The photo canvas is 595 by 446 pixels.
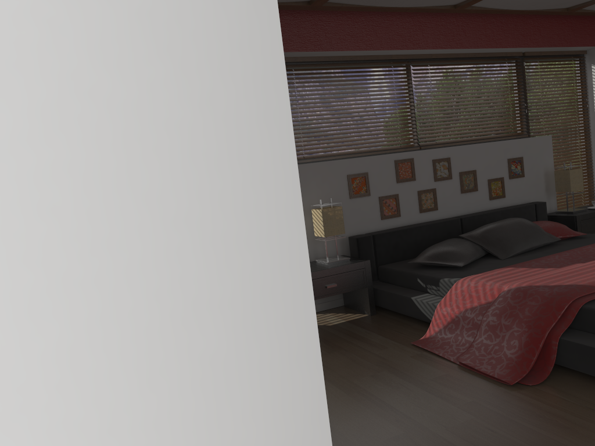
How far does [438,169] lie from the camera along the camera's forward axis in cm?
466

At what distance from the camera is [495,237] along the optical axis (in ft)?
13.0

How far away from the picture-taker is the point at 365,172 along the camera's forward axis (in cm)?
434

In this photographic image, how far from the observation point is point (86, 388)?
396 mm

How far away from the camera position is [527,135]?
5.46m

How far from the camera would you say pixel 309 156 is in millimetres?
4431

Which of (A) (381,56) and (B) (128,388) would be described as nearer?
(B) (128,388)

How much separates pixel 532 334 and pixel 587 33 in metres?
4.42

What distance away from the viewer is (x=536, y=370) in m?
2.52

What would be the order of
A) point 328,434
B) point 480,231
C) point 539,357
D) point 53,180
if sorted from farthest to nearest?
point 480,231 → point 539,357 → point 328,434 → point 53,180

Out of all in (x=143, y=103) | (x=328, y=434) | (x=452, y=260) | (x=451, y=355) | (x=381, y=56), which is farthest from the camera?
(x=381, y=56)

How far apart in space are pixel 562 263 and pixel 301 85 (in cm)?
245

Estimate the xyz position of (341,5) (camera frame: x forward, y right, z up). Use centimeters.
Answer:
(396, 34, 167)

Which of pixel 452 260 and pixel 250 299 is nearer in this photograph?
pixel 250 299

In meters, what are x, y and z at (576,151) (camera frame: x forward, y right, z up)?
(5.83, 3.16, 0.81)

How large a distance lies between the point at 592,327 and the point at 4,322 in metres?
2.72

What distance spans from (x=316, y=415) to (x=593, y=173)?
6.50m

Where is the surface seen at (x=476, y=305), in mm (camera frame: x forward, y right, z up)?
(3019, 1047, -485)

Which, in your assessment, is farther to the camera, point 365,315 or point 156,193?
point 365,315

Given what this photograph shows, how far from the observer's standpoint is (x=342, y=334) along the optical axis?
3534 millimetres

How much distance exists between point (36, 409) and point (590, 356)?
2.53 m

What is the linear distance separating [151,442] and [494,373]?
247 centimetres

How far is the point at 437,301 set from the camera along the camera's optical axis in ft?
11.1
